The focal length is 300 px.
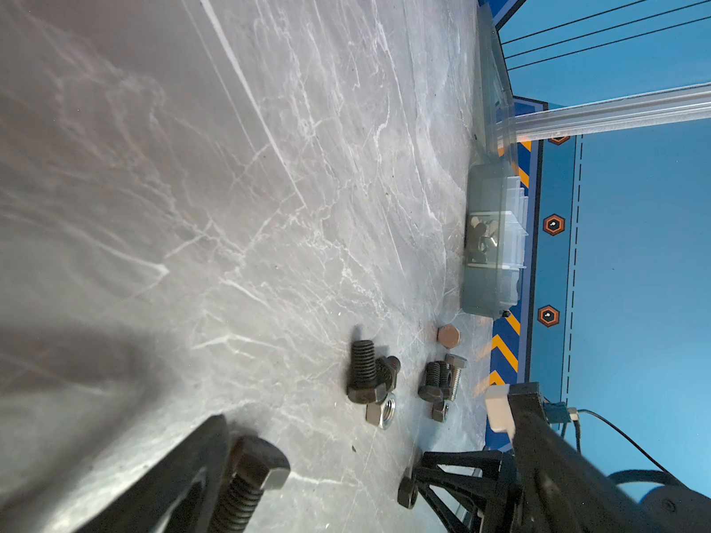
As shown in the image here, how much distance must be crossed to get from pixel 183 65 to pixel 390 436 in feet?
0.86

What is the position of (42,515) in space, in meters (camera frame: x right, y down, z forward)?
(-0.081, 0.061, 0.084)

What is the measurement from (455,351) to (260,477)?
0.34 metres

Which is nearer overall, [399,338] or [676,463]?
[399,338]

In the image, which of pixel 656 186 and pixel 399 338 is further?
pixel 656 186

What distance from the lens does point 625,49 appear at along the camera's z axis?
0.45 meters

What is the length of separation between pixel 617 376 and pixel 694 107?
50.5 cm

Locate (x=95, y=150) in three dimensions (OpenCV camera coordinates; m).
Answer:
(-0.071, -0.030, 0.086)

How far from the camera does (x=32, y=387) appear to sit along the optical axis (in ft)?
0.27

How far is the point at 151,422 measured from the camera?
0.339 feet

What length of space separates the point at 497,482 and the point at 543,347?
1.690 feet

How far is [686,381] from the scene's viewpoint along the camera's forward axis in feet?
1.76

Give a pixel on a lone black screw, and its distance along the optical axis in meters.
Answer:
[253,480], 0.116 meters

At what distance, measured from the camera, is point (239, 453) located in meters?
0.12

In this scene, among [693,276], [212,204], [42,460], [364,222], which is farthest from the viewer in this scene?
[693,276]

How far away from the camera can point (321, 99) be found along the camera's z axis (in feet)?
0.52

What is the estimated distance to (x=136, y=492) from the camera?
0.07 metres

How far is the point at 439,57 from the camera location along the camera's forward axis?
0.945 feet
